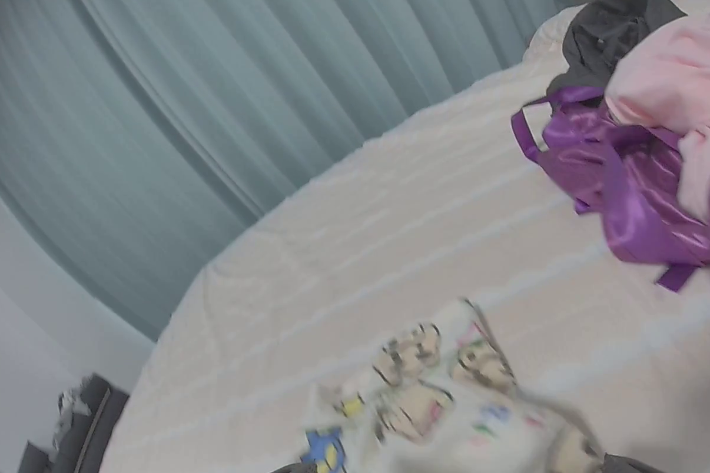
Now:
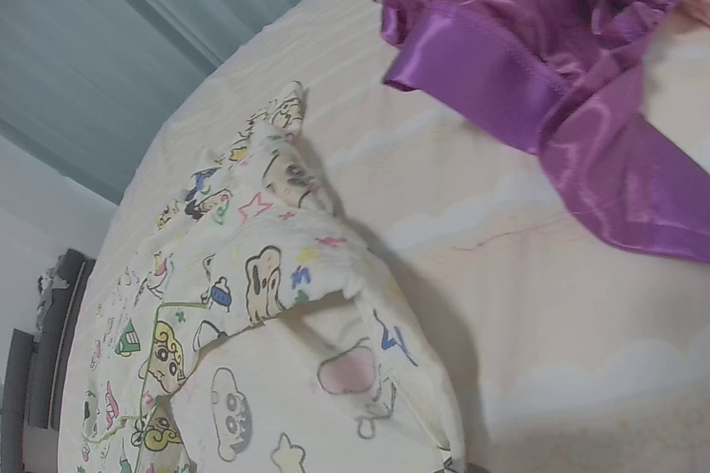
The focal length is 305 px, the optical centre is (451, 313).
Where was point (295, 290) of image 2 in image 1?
moved
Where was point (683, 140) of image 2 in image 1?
out of view
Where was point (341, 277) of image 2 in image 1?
moved
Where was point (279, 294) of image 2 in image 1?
moved
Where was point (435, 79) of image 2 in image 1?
moved
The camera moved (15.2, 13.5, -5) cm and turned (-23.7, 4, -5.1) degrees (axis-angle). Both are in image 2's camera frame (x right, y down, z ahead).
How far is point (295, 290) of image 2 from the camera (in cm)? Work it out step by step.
Same point in image 1: it moved, so can't triangulate
Depth by eye ≈ 10.4 cm
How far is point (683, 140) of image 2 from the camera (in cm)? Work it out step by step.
Same point in image 1: out of view, so can't triangulate
Depth by eye ≈ 9.8 cm
